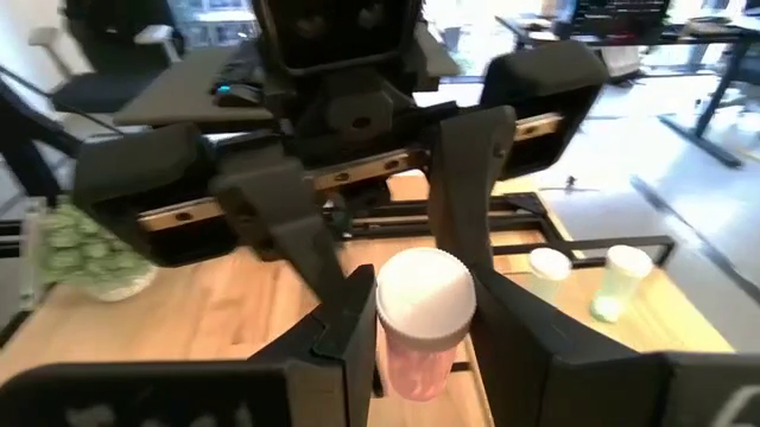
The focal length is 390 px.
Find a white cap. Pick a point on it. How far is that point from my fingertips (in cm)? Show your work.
Where the fingertips would meet: at (424, 278), depth ≈ 10.9 cm
White cap: at (425, 285), depth ≈ 9.5 cm
Forward = object depth − fingertip depth = 9.5 − 10.9 = -1.4 cm
Right of the fingertips ≈ -0.1 cm
Down from the fingertips ≈ -0.1 cm
Total distance = √(forward² + right² + down²) = √((-1.4)² + (-0.1)² + (-0.1)²) = 1.4 cm
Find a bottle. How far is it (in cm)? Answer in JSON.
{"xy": [629, 261], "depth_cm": 27.7}
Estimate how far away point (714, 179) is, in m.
2.340
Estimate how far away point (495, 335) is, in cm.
7.9
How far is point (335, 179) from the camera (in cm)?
14.7
